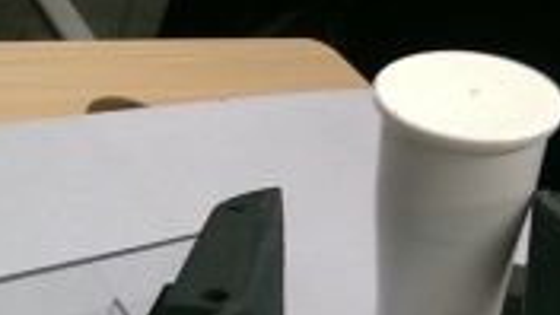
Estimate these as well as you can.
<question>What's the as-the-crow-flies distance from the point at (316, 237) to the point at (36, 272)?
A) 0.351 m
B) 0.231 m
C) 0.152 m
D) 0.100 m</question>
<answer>B) 0.231 m</answer>
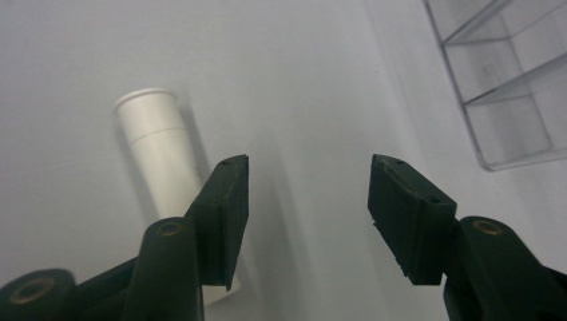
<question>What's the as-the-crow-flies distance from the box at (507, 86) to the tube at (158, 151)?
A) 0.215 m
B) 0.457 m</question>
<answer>A) 0.215 m</answer>
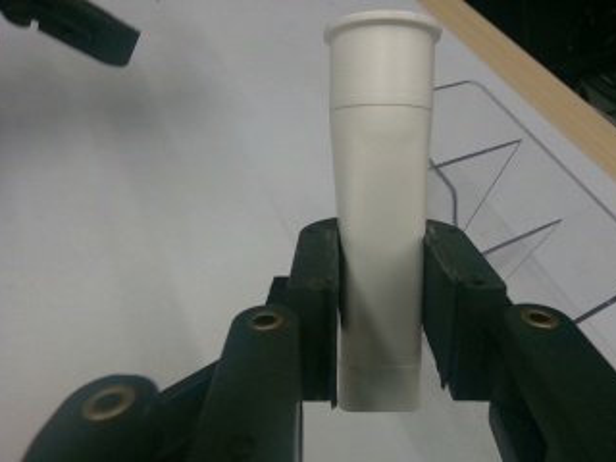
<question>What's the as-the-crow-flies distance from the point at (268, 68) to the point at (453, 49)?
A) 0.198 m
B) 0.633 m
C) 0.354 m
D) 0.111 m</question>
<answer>A) 0.198 m</answer>
